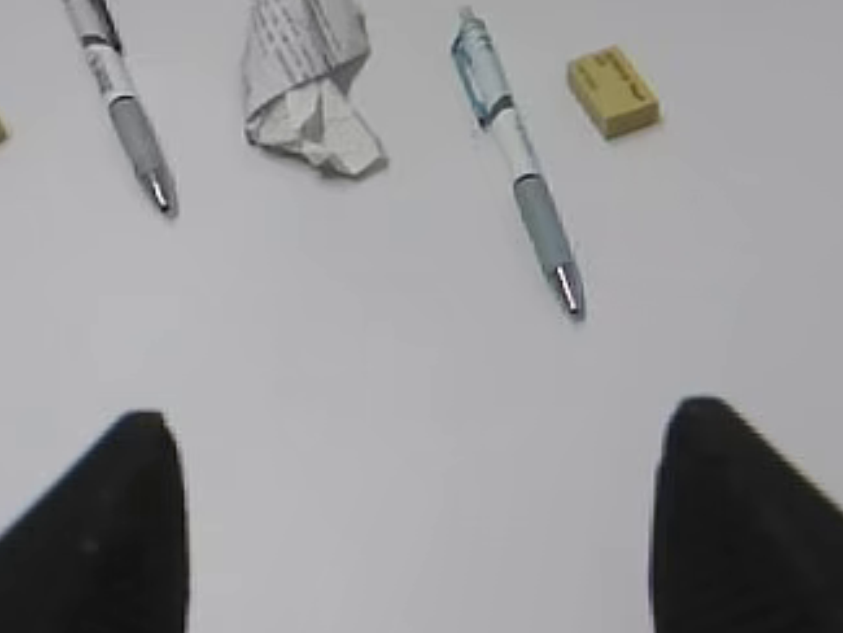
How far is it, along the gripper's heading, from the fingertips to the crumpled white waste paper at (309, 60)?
33.1 centimeters
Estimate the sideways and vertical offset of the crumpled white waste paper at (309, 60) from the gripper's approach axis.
left 3.3 centimeters, down 5.5 centimeters
